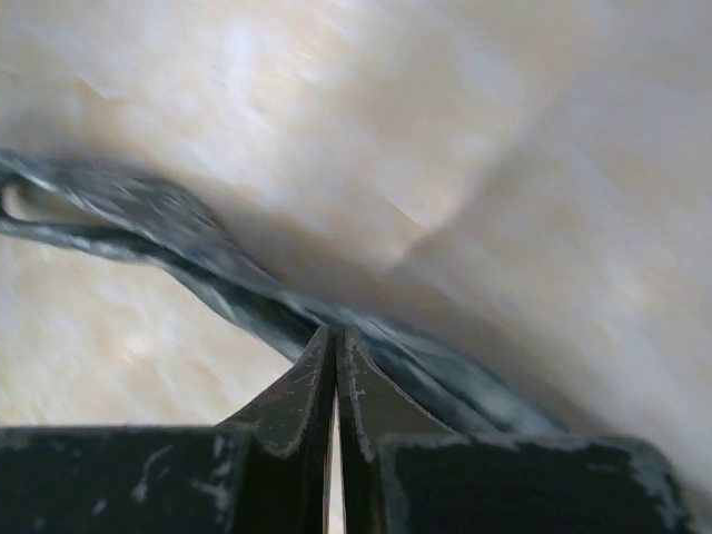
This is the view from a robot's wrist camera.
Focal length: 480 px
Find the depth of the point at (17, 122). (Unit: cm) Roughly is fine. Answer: 23 cm.
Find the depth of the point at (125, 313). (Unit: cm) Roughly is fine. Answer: 24 cm.
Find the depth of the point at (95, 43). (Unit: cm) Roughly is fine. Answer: 20 cm.
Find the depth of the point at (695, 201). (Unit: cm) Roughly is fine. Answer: 14 cm.
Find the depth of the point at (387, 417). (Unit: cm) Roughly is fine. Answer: 8 cm.
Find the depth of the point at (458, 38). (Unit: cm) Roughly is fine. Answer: 15 cm.
